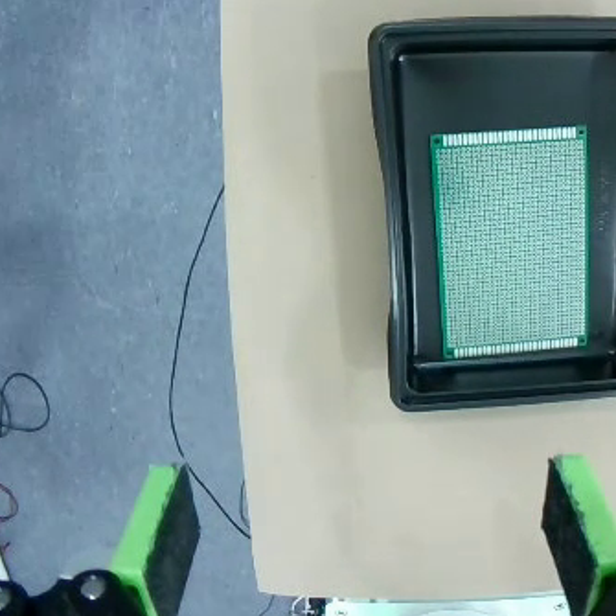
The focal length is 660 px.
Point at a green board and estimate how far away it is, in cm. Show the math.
Pixel: (510, 186)
Opposite edges: (438, 247), (587, 238)
Size in the image = √((587 − 438)² + (247 − 238)²) = 149 px
True size ≈ 7.8 cm
Distance from the camera = focal length × true size / size in the image = 660 × 7.8 / 149 = 34.6 cm
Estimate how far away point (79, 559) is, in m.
1.497
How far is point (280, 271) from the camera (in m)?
0.342
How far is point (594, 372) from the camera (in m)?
0.336
